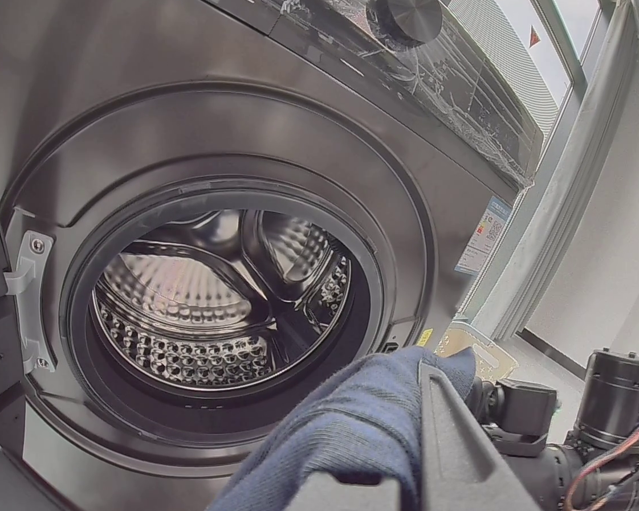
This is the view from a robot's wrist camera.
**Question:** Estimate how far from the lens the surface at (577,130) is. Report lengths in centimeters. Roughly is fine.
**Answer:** 128

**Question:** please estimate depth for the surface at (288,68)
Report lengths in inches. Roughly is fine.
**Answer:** 7

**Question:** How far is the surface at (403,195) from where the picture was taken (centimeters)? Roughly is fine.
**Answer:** 28

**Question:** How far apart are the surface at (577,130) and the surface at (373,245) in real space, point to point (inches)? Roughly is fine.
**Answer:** 78

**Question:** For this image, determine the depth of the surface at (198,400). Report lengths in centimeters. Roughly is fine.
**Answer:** 38

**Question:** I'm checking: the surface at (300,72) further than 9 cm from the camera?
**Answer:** yes

